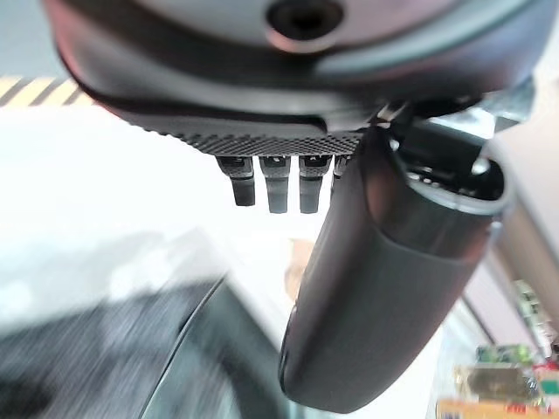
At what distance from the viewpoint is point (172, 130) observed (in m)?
0.070

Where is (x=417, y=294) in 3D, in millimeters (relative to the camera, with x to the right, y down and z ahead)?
(26, 15, 56)

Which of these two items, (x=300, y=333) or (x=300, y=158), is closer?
(x=300, y=333)

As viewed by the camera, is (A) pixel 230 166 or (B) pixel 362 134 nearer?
(B) pixel 362 134

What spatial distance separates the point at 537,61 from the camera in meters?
0.045

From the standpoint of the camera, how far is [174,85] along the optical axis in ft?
0.175

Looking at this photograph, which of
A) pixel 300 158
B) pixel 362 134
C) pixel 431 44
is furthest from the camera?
pixel 300 158

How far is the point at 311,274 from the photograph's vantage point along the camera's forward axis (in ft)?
0.265

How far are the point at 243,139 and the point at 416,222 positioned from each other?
51mm

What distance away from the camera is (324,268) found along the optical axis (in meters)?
0.074

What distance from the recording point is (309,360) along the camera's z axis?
0.086m

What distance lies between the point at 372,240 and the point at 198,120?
0.161ft

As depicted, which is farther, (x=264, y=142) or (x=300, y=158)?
(x=300, y=158)

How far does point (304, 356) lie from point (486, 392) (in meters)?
0.554

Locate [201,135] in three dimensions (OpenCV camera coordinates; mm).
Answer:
(-26, -24, 74)

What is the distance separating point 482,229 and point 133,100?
75 millimetres

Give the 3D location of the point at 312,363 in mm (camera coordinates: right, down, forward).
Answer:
(6, 46, 86)

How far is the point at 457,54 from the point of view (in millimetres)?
40

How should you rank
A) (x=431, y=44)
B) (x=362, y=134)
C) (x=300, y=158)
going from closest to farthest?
(x=431, y=44)
(x=362, y=134)
(x=300, y=158)

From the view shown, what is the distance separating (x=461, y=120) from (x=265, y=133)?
4.4cm

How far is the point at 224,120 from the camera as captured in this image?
0.204 ft

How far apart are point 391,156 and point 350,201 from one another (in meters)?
0.013

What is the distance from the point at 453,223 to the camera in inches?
1.84
